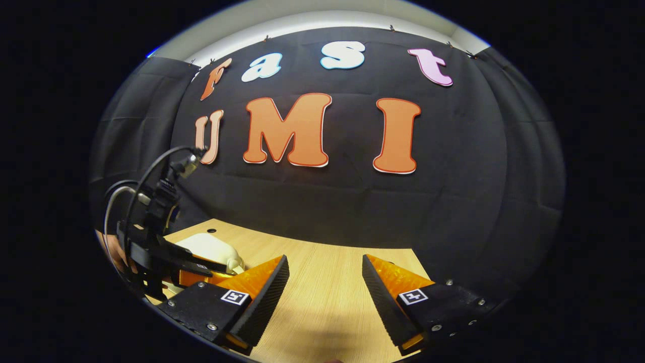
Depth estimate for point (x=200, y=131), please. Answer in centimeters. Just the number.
65
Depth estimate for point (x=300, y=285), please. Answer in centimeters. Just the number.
44
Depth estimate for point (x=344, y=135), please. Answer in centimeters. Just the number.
51
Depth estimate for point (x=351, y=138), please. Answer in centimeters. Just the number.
51
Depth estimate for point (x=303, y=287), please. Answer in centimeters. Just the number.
43
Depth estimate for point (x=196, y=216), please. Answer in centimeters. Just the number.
84
